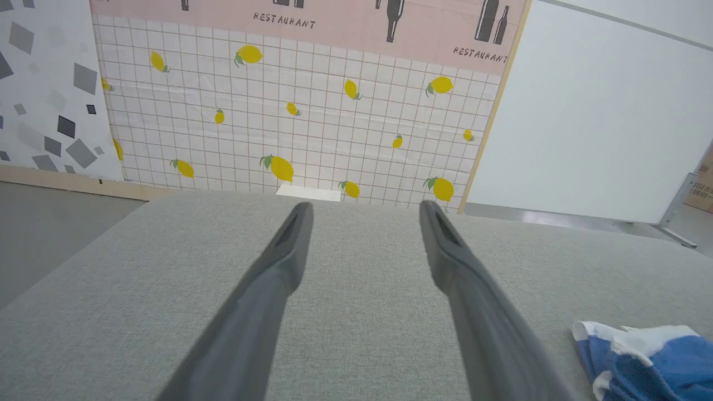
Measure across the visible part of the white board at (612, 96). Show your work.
True size ≈ 76.8 cm
Opposite edges: (575, 214), (634, 28)
Size in pixels = √((634 - 575)² + (214 - 28)²) = 195 px
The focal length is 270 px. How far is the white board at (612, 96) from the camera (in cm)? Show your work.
Distance = focal length × true size / size in pixels = 270 × 76.8 / 195 = 106.3 cm
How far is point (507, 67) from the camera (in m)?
0.815
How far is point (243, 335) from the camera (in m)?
0.060
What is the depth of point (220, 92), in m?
0.828
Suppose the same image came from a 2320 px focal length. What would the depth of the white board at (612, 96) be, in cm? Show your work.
Distance = focal length × true size / size in pixels = 2320 × 76.8 / 195 = 913.7 cm
